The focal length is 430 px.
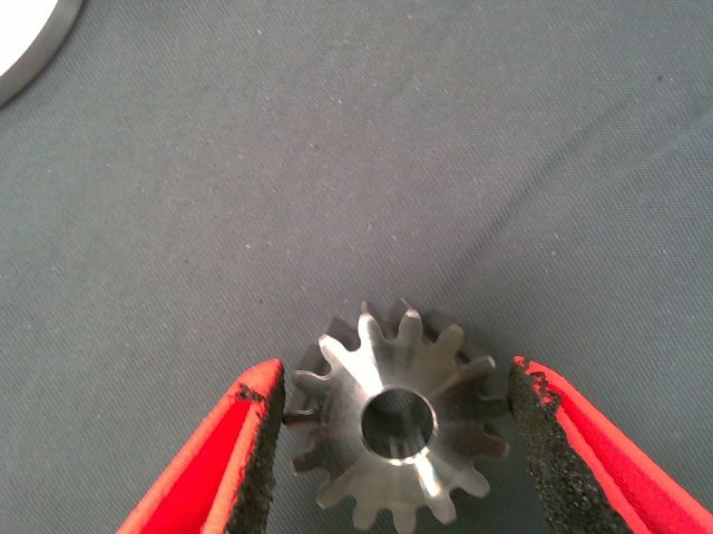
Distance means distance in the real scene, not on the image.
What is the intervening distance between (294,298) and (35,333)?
7.2 centimetres

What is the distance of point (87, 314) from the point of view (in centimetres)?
11.8

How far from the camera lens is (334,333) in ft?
0.311

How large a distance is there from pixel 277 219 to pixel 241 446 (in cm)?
6.8

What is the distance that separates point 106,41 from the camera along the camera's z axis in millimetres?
113

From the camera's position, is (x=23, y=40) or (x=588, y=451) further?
(x=23, y=40)

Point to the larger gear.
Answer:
[389, 429]

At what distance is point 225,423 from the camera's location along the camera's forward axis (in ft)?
0.232

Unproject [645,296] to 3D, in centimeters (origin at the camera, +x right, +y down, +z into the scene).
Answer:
(8.4, 1.1, 12.6)

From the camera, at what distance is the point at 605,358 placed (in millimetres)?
126

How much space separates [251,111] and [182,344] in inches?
2.67

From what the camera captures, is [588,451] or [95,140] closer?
[588,451]

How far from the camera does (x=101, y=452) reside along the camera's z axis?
0.394ft

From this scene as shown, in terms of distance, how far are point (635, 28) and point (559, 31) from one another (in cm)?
2.1

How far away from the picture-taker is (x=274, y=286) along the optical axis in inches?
4.82

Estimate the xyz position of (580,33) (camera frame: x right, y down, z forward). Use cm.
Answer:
(6.1, -6.3, 11.7)

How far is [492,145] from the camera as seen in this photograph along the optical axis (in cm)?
11.8
